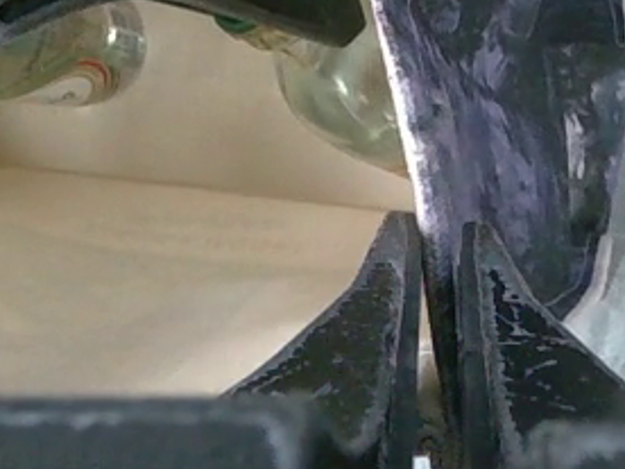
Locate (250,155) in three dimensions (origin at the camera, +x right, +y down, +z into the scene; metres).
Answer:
(-0.030, -0.040, 0.453)

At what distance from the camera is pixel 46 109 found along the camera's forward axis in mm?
483

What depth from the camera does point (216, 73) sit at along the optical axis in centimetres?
45.7

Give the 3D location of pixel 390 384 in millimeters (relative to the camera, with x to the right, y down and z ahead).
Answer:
(8, 14, 86)

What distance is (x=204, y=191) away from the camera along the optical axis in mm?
458

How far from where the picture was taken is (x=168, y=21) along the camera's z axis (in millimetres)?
463

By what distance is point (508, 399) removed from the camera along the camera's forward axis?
79 millimetres

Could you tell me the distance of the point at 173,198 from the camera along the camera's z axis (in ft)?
1.489

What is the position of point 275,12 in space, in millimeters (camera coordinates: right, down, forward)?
(-9, -57, 227)

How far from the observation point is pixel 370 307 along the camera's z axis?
0.106 m

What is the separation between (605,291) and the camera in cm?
40.4

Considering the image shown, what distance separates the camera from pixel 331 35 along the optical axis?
24.8 cm
